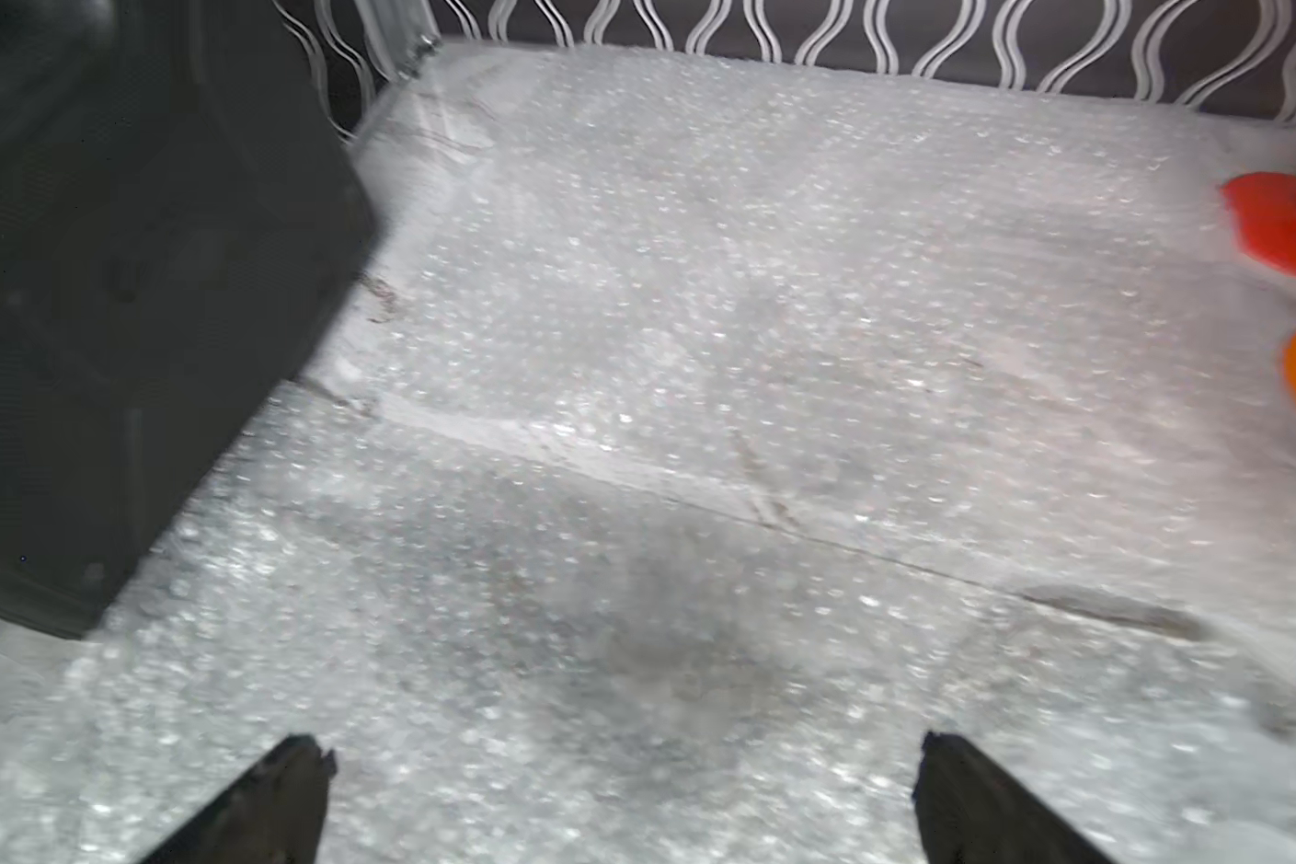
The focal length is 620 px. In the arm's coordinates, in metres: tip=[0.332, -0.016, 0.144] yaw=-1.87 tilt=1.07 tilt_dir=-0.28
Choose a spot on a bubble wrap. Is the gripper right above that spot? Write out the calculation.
Bubble wrap: at (784, 438)
Going straight down, the gripper lands at: (648, 841)
Offset right in the image: about 0.065 m
Offset up in the image: about 0.146 m
Image right, in the arm's axes = (cos(yaw), sin(yaw)) = (cos(-1.87), sin(-1.87)) = (-0.295, -0.956)
Image up, in the arm's axes = (-sin(yaw), cos(yaw)) = (0.956, -0.295)
Move = offset right * image right + offset up * image up = 0.065 * (-0.295, -0.956) + 0.146 * (0.956, -0.295) = (0.120, -0.105) m
Target = tip + move = (0.332, -0.016) + (0.120, -0.105) = (0.452, -0.121) m
Length of the move = sqrt(0.120^2 + (-0.105)^2) = 0.159 m
Lined up (within 0.02 m)? 0.159 >= 0.02, so no
